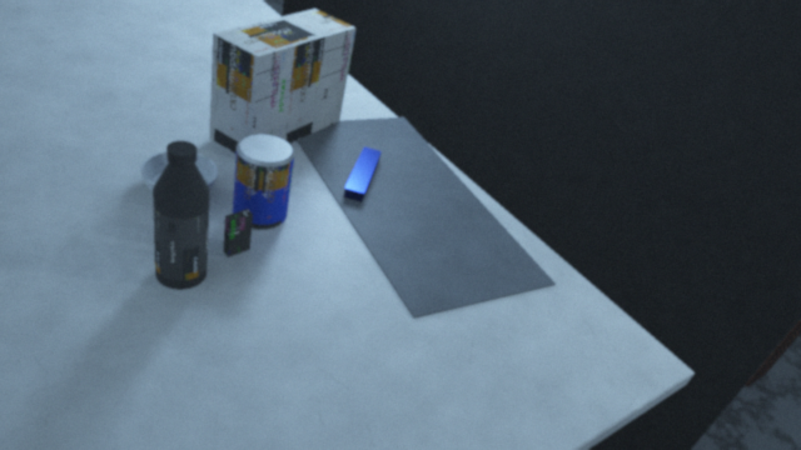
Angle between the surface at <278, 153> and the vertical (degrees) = 90
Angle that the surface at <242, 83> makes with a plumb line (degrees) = 0
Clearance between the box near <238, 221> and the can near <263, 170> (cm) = 3.1
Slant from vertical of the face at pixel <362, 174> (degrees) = 89
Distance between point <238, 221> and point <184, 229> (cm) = 9.4
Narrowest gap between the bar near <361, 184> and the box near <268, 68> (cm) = 9.7
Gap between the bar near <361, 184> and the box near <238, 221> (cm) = 18.4
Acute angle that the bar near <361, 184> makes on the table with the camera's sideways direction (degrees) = 80
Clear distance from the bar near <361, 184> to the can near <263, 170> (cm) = 9.7
